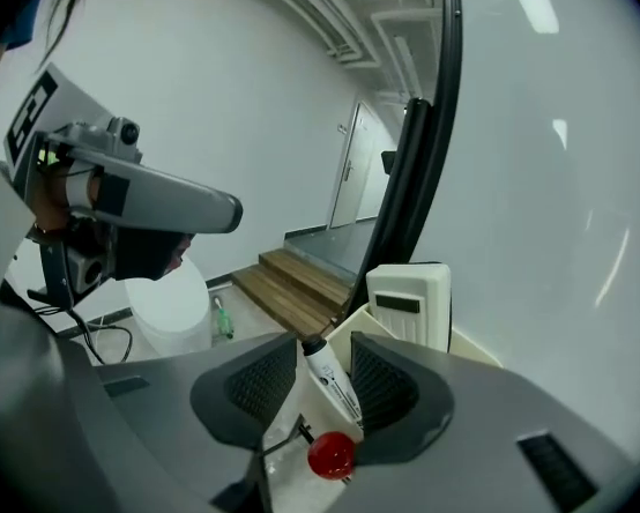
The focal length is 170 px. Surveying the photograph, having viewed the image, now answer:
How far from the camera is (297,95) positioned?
49.93 inches

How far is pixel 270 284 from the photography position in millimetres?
1536

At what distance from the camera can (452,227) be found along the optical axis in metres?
0.114

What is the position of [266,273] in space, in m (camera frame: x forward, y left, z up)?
(1.682, 0.531, -0.169)

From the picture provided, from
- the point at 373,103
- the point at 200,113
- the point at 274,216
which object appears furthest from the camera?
the point at 373,103

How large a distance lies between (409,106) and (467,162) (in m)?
0.071

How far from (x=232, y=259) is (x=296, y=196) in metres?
0.954

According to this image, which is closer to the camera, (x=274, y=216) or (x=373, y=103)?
(x=274, y=216)

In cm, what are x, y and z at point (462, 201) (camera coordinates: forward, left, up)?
(10.5, -10.7, 4.0)

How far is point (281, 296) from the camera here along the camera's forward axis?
56.45 inches

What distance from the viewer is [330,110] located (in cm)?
166.6

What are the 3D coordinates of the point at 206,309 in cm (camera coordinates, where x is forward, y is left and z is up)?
(71.9, 53.1, -25.1)

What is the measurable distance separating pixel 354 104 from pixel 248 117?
1676 millimetres

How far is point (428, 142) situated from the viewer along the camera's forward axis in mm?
114

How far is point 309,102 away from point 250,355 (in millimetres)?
2093

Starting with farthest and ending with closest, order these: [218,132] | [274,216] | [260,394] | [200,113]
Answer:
1. [274,216]
2. [218,132]
3. [200,113]
4. [260,394]

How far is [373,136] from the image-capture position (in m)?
2.618

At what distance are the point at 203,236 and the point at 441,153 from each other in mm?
1533

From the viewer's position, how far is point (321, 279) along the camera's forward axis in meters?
1.611

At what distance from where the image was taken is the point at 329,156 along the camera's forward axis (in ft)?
6.603

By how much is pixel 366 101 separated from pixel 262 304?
3072mm

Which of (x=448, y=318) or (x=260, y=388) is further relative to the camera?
(x=448, y=318)

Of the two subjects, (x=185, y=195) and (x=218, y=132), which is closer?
(x=185, y=195)
